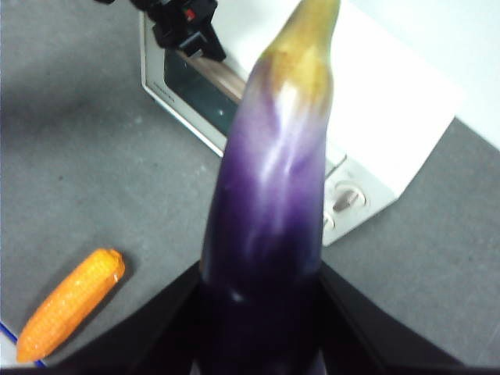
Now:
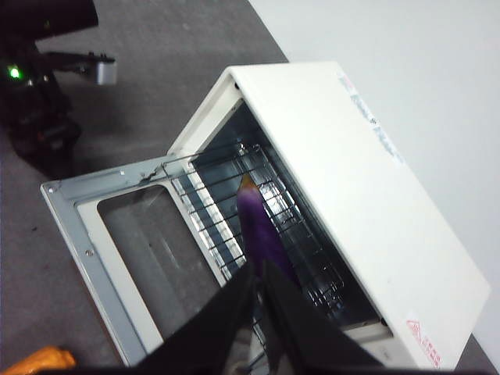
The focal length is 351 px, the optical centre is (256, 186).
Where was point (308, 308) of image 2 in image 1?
on the gripper
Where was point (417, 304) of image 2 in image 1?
[367, 125]
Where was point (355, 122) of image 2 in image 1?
out of view
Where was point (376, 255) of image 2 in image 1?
hidden
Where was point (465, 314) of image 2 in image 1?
[427, 121]
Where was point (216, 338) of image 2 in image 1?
on the gripper
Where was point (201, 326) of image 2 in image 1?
on the gripper
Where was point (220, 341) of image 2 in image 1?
on the gripper
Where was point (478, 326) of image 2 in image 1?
out of view
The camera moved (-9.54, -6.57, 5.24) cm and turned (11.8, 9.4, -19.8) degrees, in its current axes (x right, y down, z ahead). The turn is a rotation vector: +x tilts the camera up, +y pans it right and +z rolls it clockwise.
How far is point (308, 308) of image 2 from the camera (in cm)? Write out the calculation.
In image 1: it moves with the camera, so can't triangulate
Depth ≈ 8.5 cm
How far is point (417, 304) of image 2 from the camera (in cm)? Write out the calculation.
In image 1: (367, 125)
Lens distortion: small
Corrected for the turn = (367, 125) rotated by (-11.8, -9.4, 19.8) degrees = (308, 227)
Disparity in x = 308 − 417 = -109 px
Pixels from centre = 308 − 256 = 52 px
Depth = (focal length × move right − pixels from centre × move ahead) ÷ disparity = (351 × (-9.54) − 52 × 5.24) ÷ (-109) = (-3348.54 − 272.48) ÷ (-109) = -3621.02 ÷ (-109) = 33.2 cm
